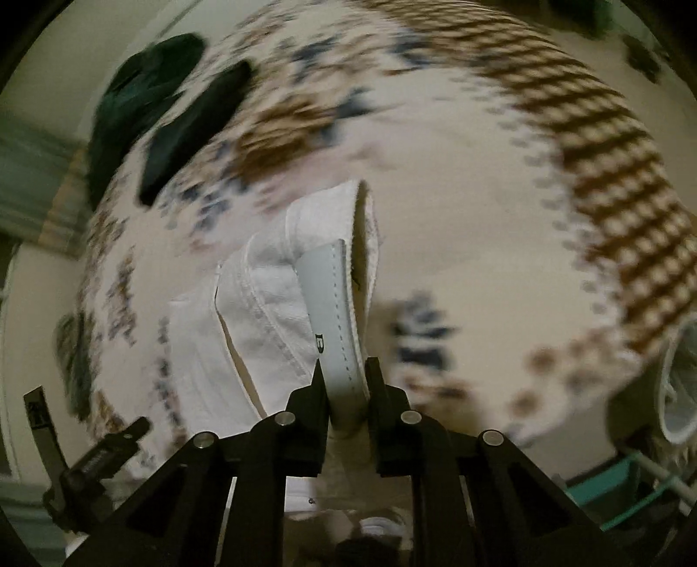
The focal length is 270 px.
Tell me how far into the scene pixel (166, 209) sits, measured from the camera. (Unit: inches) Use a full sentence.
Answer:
The camera is separated from pixel (166, 209) by 15.9 in.
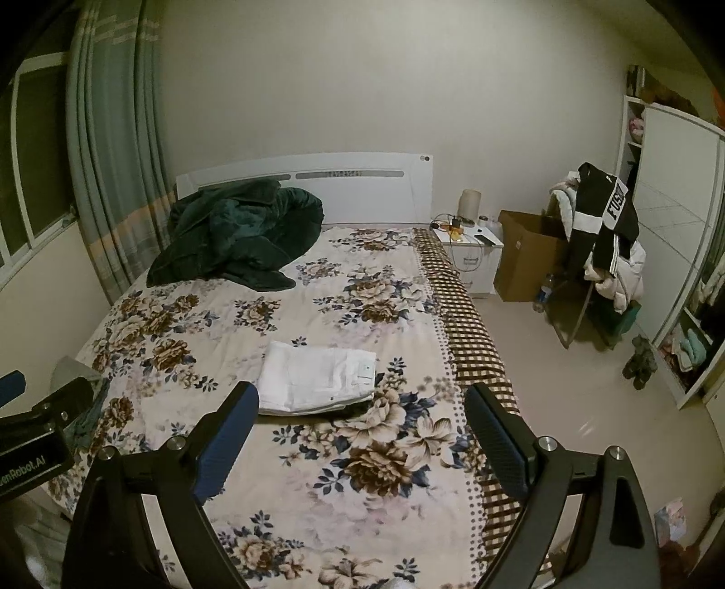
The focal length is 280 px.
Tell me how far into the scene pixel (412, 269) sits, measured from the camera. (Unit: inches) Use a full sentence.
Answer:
The camera is separated from pixel (412, 269) by 47.7 in.
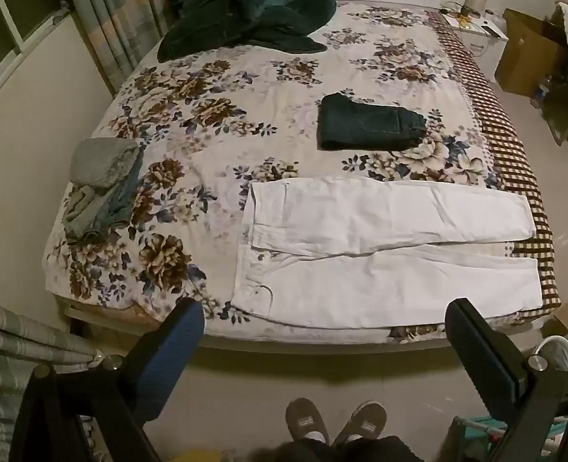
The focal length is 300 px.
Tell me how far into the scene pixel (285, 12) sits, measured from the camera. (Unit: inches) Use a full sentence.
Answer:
The camera is separated from pixel (285, 12) by 40.4 in.
